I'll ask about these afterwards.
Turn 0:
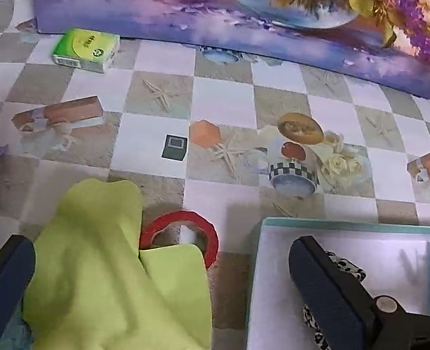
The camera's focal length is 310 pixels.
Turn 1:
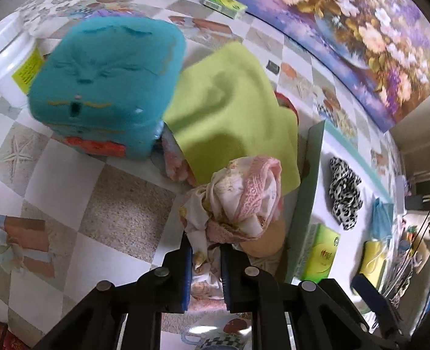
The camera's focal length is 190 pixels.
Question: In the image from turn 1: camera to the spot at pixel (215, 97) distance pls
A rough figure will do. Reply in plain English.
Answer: Roughly 13 cm from the viewpoint.

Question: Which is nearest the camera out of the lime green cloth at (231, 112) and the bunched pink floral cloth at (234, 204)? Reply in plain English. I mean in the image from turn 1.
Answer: The bunched pink floral cloth sits closer.

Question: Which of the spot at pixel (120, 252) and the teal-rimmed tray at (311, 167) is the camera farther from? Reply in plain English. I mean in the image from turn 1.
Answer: the teal-rimmed tray at (311, 167)

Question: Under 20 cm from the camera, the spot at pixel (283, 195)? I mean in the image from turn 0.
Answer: No.

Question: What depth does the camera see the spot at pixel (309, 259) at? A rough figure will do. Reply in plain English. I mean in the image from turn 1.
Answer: I'd say 16 cm.

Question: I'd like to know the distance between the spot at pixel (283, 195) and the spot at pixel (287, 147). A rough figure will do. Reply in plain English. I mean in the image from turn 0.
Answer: It comes to 5 cm.

